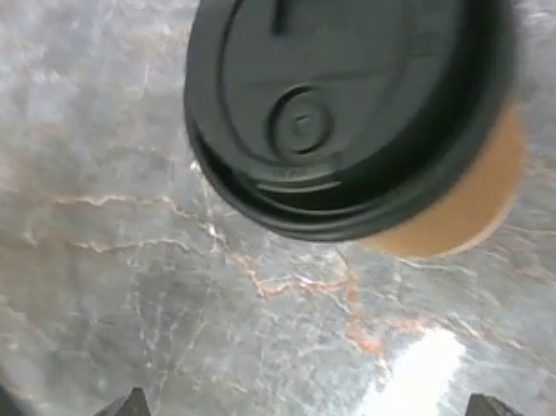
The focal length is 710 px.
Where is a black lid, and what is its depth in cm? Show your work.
Position in the image: (349, 53)
Edge pixels: (189, 42), (510, 84)
Size in the image = √((510 − 189)² + (84 − 42)²) = 324 px
Real size ≈ 8.0 cm
Depth = focal length × real size / size in the image = 710 × 8.0 / 324 = 17.5 cm
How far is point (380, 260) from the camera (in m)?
0.263
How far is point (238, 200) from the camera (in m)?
0.180
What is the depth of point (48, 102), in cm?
35.0
